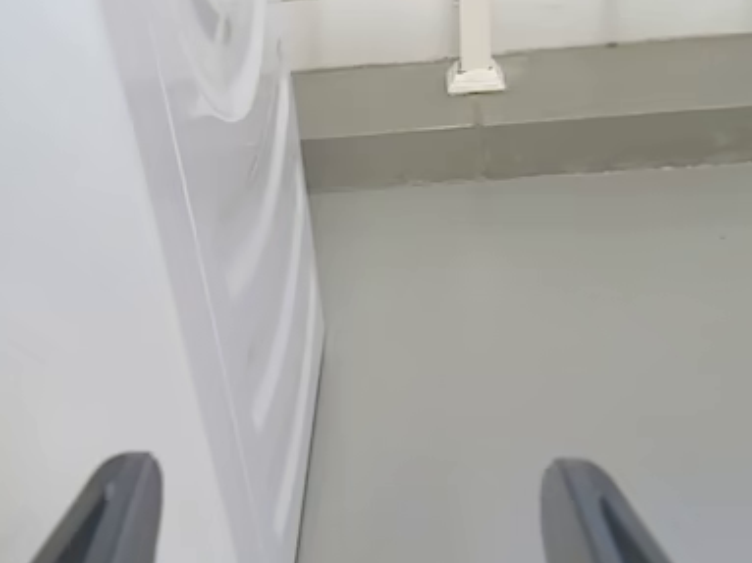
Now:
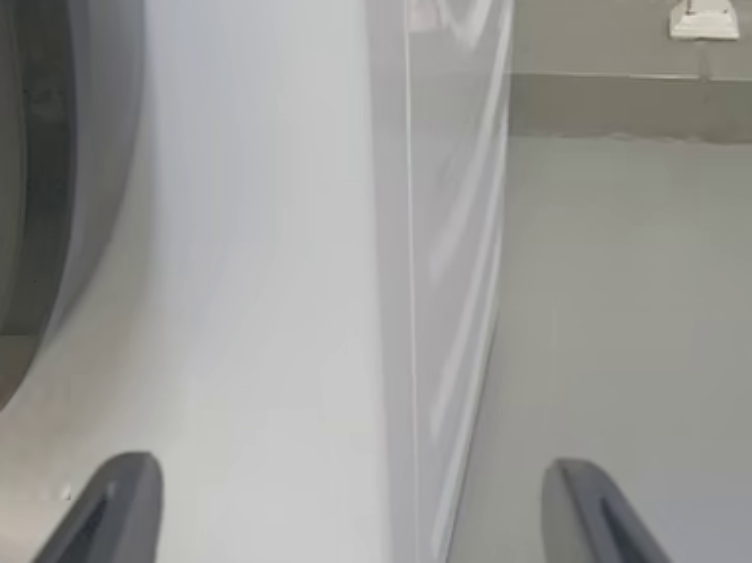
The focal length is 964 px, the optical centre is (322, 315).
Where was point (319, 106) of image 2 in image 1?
[100, 157]
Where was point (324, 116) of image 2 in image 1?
[105, 164]
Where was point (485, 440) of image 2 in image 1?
[324, 446]
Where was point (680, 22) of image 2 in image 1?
[454, 81]
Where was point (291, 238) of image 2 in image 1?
[97, 260]
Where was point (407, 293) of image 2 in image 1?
[200, 298]
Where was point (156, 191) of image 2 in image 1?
out of view
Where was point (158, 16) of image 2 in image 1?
out of view
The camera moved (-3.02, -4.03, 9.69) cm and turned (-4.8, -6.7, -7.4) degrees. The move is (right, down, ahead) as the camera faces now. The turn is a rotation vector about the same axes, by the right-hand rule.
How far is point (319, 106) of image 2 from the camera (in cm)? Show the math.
In image 1: (100, 157)
Lens distortion: small
Corrected for the turn = (100, 157) rotated by (4.8, 6.7, 7.4) degrees = (240, 56)
Shift in x = 240 - 319 = -79 px
Pixels from centre = 240 - 322 = -82 px
Depth = (focal length * move right - pixels from centre * move ahead) / shift = (964 * (-3.02) - (-82) * 9.69) / (-79) = (-2911.28 - (-794.58)) / (-79) = -2116.7 / (-79) = 26.8 cm
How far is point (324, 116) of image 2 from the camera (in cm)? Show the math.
In image 1: (105, 164)
Lens distortion: small
Corrected for the turn = (105, 164) rotated by (4.8, 6.7, 7.4) degrees = (244, 64)
Shift in x = 244 - 324 = -80 px
Pixels from centre = 244 - 322 = -78 px
Depth = (focal length * move right - pixels from centre * move ahead) / shift = (964 * (-3.02) - (-78) * 9.69) / (-80) = (-2911.28 - (-755.82)) / (-80) = -2155.46 / (-80) = 26.9 cm
